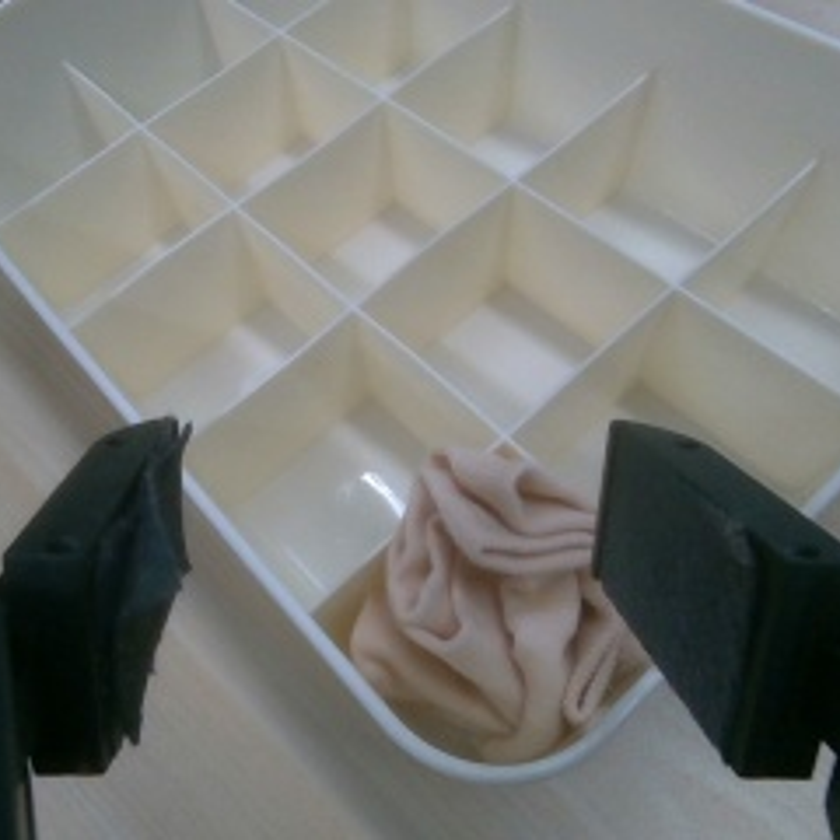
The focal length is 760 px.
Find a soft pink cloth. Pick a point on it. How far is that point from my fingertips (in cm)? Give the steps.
Where the fingertips would meet: pixel (381, 464), depth ~ 11.2 cm
Soft pink cloth: pixel (498, 607), depth ~ 16.5 cm
Forward = object depth - fingertip depth = 16.5 - 11.2 = 5.3 cm
Right of the fingertips ~ 3.0 cm
Down from the fingertips ~ 3.4 cm
Distance = sqrt(forward**2 + right**2 + down**2) = sqrt(5.3**2 + 3.0**2 + 3.4**2) = 7.0 cm
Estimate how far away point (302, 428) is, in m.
0.24
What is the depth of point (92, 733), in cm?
7.0
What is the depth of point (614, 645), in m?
0.16
